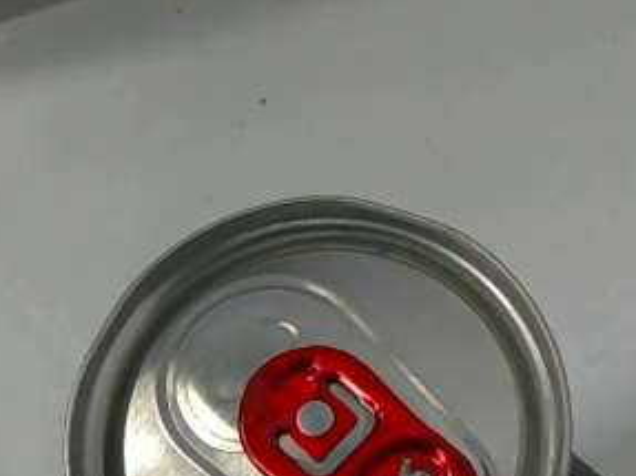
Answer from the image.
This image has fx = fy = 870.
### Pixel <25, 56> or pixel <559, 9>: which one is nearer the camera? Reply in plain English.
Out of pixel <25, 56> and pixel <559, 9>, closest to the camera is pixel <559, 9>.

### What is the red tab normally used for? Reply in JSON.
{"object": "red tab", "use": "opening the can"}

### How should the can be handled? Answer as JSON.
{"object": "can", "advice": "Grip it gently around the sides, keep it upright, and avoid pulling the tab."}

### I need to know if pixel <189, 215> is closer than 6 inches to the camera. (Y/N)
N

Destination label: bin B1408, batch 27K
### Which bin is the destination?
Bin B1408

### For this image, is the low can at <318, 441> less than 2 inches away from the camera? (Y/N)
N

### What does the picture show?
A close view from above of the top of a silver drink can with a red pull tab, on a pale surface.

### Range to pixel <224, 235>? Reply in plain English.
The range from the camera to pixel <224, 235> is 3.7 inches.

